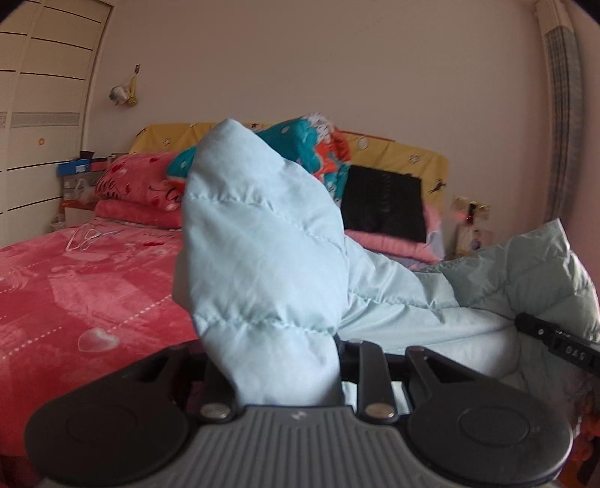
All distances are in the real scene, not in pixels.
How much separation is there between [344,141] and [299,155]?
478mm

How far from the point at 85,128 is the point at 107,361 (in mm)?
2424

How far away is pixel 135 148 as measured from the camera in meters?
1.55

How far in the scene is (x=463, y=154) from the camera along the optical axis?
1314 millimetres

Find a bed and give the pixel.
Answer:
(75, 285)

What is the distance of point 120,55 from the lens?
4.799ft

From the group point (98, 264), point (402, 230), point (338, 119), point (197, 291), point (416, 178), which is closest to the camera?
point (197, 291)

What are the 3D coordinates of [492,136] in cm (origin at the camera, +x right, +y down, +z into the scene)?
(114.0, -74.9, 123.4)

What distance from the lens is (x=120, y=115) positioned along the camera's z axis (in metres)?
1.62

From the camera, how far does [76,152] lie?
1702mm

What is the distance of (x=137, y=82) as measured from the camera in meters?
1.52

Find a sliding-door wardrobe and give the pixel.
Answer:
(41,113)

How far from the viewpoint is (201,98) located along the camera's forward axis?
4.920 ft

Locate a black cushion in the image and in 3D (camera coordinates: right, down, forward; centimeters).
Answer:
[386,207], at (35.4, -23.1, 108.0)

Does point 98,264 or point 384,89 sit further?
point 384,89

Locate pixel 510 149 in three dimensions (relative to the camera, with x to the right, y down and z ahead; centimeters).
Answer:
(127.2, -68.7, 122.6)

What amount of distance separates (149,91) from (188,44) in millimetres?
441

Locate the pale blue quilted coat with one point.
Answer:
(263, 240)

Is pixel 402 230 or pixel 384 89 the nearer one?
pixel 402 230

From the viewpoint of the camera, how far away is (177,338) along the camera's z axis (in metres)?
0.45

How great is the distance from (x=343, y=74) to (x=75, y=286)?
1591 mm

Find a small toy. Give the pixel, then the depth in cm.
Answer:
(124,94), 146.8 cm
